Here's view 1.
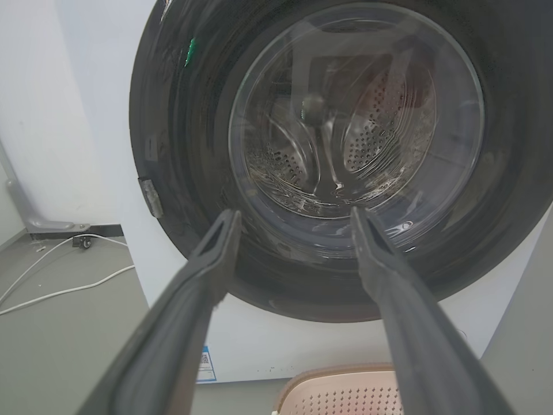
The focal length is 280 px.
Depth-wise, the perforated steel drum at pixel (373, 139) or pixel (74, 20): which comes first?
pixel (74, 20)
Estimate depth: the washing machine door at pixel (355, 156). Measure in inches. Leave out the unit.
15.3
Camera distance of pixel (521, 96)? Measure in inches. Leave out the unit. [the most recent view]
10.6
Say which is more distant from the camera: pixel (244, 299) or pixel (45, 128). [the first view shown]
pixel (45, 128)
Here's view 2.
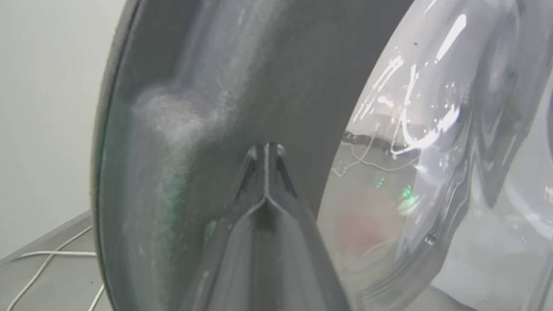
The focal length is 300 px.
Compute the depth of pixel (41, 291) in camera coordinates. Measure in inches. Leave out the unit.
28.2
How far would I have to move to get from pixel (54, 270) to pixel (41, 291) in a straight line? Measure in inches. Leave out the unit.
2.2
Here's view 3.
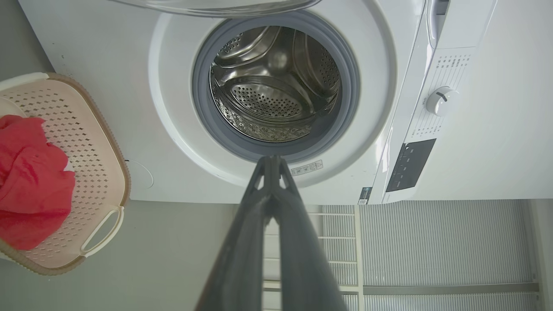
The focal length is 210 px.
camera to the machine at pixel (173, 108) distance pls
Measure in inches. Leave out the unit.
18.6
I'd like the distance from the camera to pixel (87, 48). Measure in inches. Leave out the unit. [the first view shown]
11.5
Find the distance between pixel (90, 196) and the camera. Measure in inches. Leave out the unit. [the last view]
18.2
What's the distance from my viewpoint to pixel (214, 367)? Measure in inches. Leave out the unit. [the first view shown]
21.1
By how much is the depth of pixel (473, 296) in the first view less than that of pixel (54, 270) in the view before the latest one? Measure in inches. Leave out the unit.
12.0
